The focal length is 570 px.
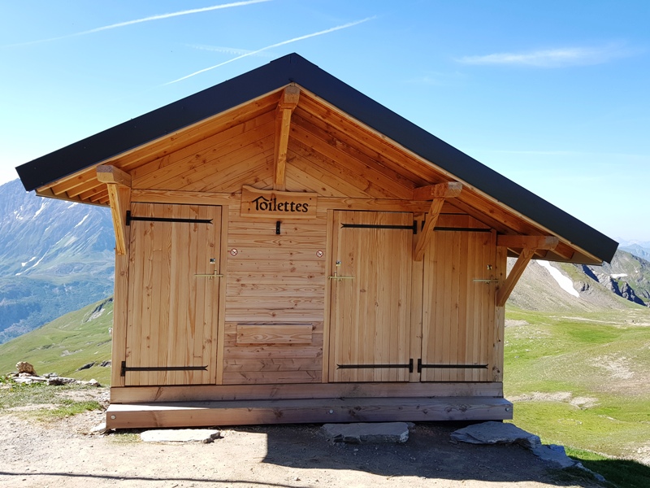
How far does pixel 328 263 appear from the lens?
25.2ft

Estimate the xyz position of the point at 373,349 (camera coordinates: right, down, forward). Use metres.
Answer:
(0.66, 1.43, 7.76)

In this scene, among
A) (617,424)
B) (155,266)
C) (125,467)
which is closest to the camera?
(125,467)

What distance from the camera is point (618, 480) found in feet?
23.3

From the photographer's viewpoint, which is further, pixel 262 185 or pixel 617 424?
pixel 617 424

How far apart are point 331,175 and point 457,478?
402 cm

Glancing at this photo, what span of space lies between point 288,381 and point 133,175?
10.9ft

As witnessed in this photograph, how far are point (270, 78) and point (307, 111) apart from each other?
0.99m

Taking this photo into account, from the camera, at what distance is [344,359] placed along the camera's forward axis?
25.2ft

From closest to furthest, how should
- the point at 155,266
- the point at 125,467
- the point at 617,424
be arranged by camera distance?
the point at 125,467, the point at 155,266, the point at 617,424

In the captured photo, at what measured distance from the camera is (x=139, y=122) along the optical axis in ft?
19.1

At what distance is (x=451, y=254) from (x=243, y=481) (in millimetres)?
4256

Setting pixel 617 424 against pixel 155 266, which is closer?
pixel 155 266

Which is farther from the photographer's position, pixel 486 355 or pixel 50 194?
pixel 486 355

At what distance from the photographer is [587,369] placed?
23.2 metres

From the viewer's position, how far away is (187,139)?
6.93 meters

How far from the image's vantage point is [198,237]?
24.1 feet

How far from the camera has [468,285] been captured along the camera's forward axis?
7.99m

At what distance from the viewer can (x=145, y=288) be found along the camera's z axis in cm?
721

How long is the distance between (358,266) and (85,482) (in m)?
4.15

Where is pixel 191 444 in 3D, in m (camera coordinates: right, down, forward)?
(-1.49, 2.24, 6.36)

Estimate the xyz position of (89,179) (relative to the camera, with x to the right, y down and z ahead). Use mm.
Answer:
(-2742, -753, 6637)

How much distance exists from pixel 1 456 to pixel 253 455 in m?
2.59
